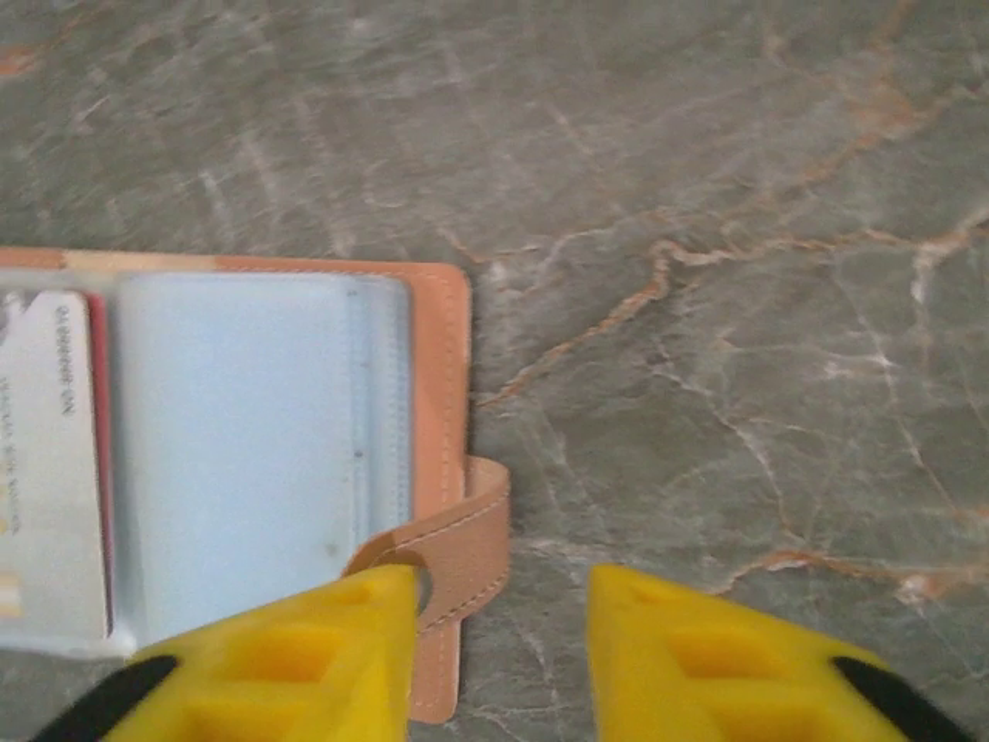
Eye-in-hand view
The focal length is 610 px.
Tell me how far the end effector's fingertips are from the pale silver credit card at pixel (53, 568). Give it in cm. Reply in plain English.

Right now, the pale silver credit card at pixel (53, 568) is 12 cm from the gripper tips.

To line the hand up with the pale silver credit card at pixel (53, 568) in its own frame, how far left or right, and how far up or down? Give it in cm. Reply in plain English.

The in-plane displacement from the gripper axis to the pale silver credit card at pixel (53, 568) amounts to 11 cm to the left and 4 cm down.

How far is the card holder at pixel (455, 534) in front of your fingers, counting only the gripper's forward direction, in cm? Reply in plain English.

Ignoring sideways offset, the card holder at pixel (455, 534) is ahead of the fingertips along the gripper's axis by 2 cm.

